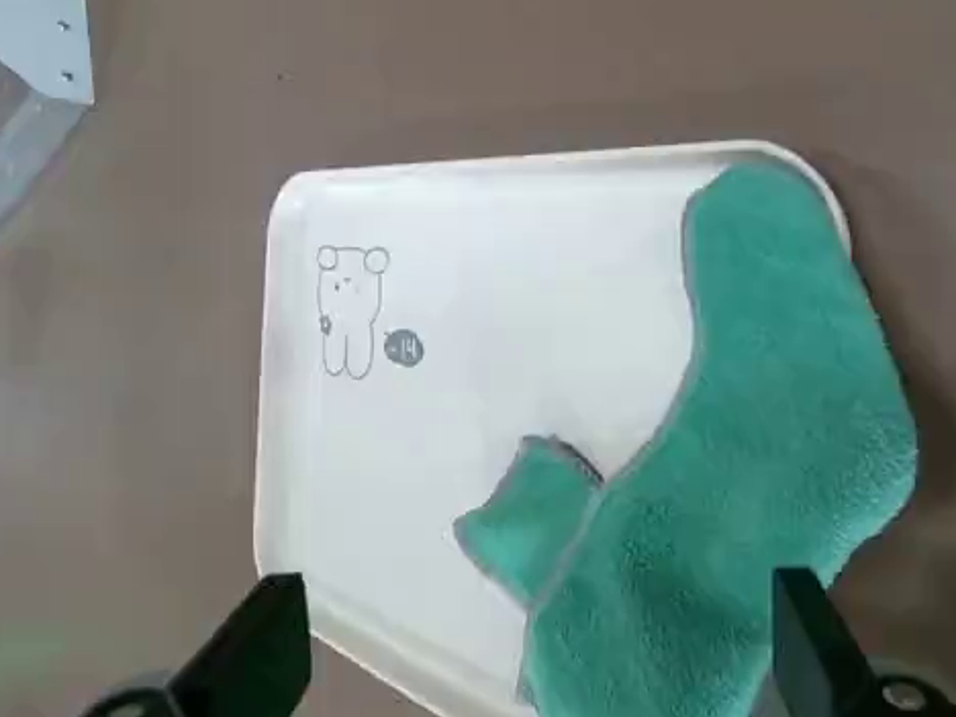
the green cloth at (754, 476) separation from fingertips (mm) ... 74
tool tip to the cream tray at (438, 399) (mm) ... 189
